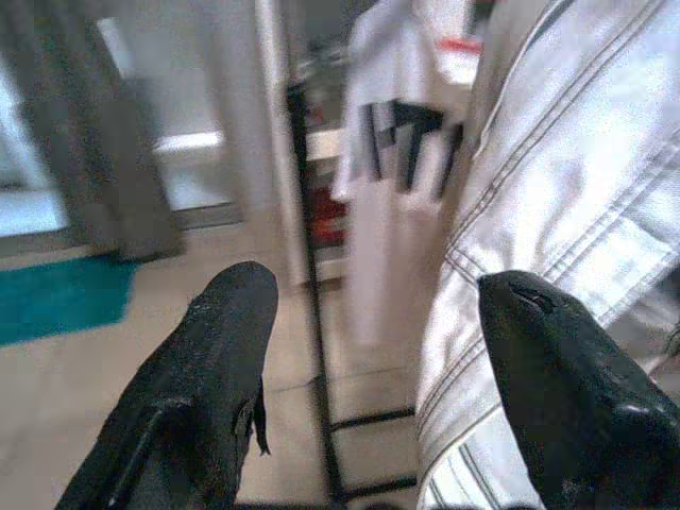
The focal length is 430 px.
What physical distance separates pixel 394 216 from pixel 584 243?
366mm

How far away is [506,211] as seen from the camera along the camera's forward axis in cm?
22.7

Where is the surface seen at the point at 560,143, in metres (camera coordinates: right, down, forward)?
(0.106, -0.054, 0.211)

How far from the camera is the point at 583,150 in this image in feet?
0.67

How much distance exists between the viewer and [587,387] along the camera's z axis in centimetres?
6.3

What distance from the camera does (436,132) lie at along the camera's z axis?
479mm

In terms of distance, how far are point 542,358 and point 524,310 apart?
0.035ft

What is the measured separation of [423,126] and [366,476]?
0.64 meters

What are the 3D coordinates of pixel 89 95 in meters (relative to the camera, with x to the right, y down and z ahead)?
(-0.566, -0.356, 0.964)

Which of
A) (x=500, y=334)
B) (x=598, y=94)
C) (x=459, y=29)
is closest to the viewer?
(x=500, y=334)

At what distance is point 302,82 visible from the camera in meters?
0.41

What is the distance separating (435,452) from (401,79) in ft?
1.27

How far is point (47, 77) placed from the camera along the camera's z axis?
0.93 m

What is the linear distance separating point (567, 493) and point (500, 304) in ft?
0.12

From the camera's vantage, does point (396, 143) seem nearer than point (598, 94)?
No

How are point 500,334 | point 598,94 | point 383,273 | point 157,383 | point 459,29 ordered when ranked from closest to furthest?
point 157,383 < point 500,334 < point 598,94 < point 459,29 < point 383,273

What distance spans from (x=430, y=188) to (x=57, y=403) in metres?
0.92

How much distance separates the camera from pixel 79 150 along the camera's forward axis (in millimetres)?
1018

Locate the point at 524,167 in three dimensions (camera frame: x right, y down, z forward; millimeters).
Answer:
(93, -44, 221)

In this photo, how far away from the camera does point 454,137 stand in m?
0.47

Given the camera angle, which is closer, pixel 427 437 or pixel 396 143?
pixel 427 437

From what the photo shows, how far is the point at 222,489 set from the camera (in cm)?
7.0

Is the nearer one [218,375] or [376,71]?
[218,375]
